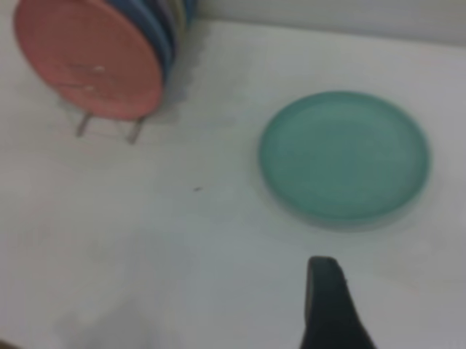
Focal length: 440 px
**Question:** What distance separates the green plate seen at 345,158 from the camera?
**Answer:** 55.0 centimeters

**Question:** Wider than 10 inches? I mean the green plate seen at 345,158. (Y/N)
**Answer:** N

